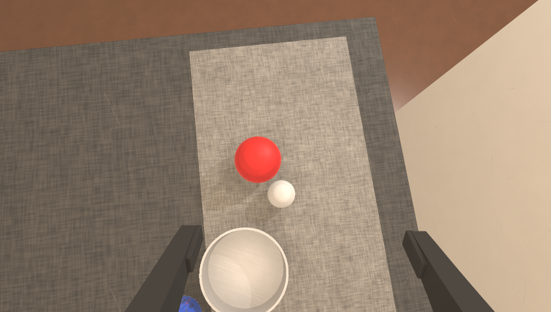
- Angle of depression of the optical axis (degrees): 79 degrees
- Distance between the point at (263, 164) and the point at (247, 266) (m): 0.150 meters
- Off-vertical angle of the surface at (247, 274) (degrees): 90 degrees
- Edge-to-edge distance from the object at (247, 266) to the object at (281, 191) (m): 0.039 meters
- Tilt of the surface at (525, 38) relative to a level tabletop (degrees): 90 degrees
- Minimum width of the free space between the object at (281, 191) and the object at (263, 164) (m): 0.007 meters
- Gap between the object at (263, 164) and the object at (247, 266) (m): 0.062 meters
